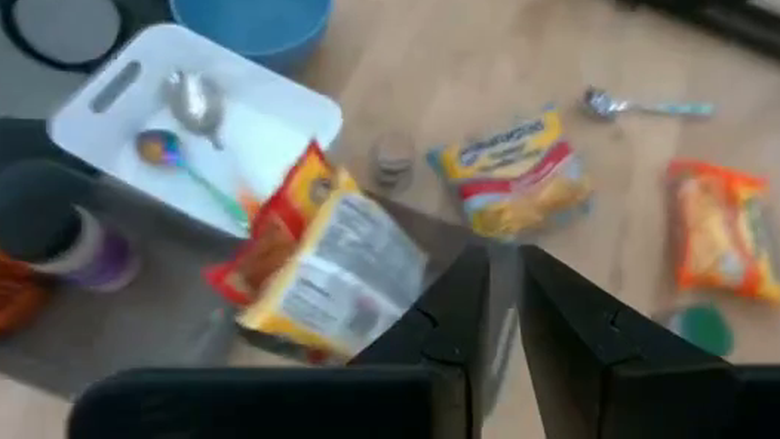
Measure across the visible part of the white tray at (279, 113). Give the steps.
Real size ≈ 14.9 cm
Edges: (158, 200), (230, 52)
Apparent size = sqrt((230 - 158)^2 + (200 - 52)^2) = 165 px
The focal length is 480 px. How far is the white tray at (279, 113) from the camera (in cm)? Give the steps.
Depth = focal length * real size / apparent size = 480 * 14.9 / 165 = 43.3 cm
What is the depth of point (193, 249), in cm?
42.1
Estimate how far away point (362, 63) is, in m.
0.534
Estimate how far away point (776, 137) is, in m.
0.592
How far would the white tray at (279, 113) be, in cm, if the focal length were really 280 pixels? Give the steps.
Depth = focal length * real size / apparent size = 280 * 14.9 / 165 = 25.3 cm
